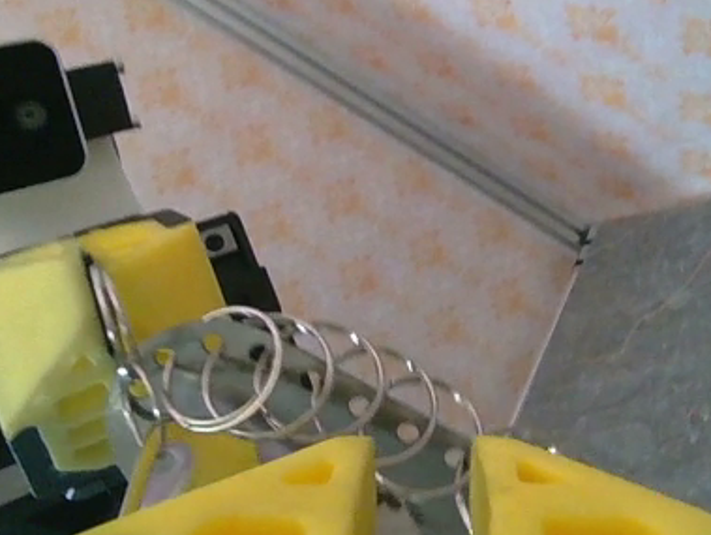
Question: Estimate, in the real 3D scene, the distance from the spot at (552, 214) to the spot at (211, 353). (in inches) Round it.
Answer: ~33 in

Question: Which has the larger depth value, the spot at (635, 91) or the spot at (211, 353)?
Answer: The spot at (635, 91)

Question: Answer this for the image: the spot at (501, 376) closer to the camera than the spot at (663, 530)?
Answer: No

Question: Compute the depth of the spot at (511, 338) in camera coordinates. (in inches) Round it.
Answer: ~37 in

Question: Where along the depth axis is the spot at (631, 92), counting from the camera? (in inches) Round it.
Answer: ~24 in

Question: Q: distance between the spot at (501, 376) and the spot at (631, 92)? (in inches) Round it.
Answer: ~17 in

